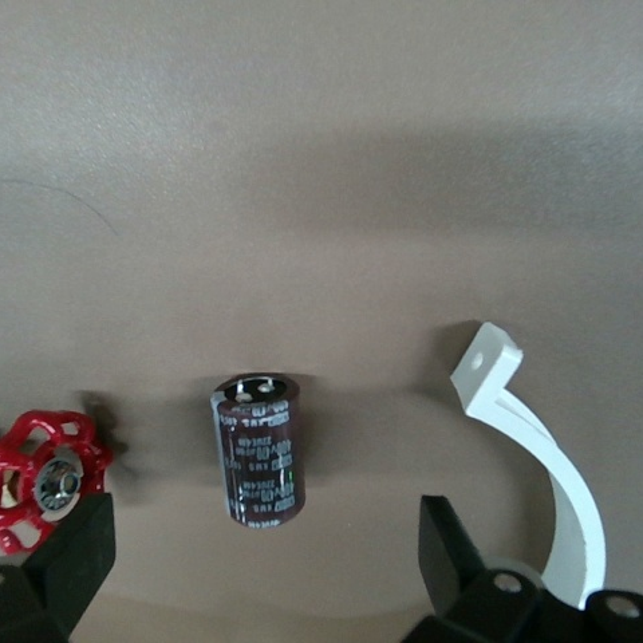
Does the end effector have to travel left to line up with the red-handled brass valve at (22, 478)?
Yep
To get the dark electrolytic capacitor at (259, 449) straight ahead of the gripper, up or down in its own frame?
up
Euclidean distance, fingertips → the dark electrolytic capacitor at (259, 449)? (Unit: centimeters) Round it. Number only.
2
